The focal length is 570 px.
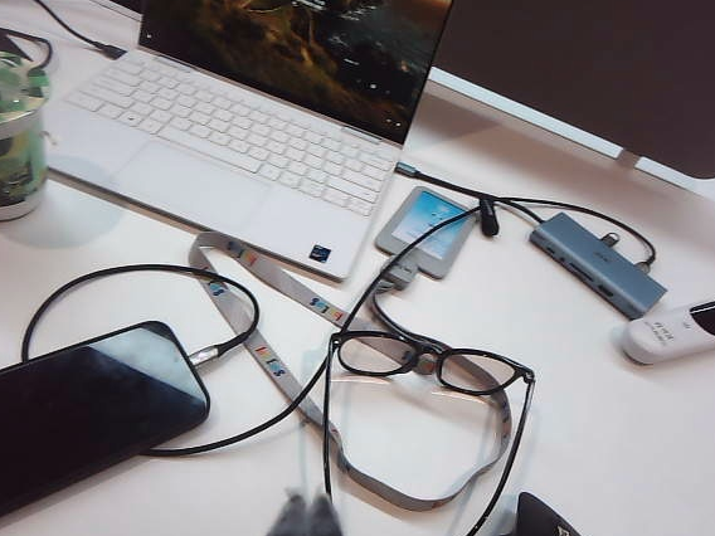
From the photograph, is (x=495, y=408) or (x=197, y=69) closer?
(x=495, y=408)

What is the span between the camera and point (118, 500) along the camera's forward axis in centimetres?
30.4

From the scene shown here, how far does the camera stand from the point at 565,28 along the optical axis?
2.029 feet

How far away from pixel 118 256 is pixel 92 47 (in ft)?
0.97

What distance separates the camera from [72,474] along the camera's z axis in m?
0.30

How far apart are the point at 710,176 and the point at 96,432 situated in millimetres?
675

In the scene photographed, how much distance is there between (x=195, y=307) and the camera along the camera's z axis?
40.2 cm

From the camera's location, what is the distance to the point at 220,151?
51.6cm

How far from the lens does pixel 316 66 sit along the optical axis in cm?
58.2

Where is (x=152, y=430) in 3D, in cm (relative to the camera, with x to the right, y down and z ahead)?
(-11.5, 9.2, 32.2)

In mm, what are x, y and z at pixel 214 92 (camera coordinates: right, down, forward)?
(-143, -176, 579)

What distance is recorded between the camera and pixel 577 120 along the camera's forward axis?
0.67 m

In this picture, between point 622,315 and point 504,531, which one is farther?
point 622,315

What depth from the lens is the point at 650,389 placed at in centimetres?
45.2

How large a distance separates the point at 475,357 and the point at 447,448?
82 millimetres

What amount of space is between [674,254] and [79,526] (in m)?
0.57

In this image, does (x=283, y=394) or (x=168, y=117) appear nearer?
(x=283, y=394)

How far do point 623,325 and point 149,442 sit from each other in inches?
15.44

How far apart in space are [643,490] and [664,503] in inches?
0.58

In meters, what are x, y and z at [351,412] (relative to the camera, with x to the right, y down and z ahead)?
(-0.004, 0.095, 0.374)

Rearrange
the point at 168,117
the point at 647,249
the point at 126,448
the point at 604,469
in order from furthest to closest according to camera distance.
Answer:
the point at 647,249
the point at 168,117
the point at 604,469
the point at 126,448

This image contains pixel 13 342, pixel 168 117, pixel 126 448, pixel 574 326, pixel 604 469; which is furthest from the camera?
pixel 168 117

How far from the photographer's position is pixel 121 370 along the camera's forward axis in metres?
0.34
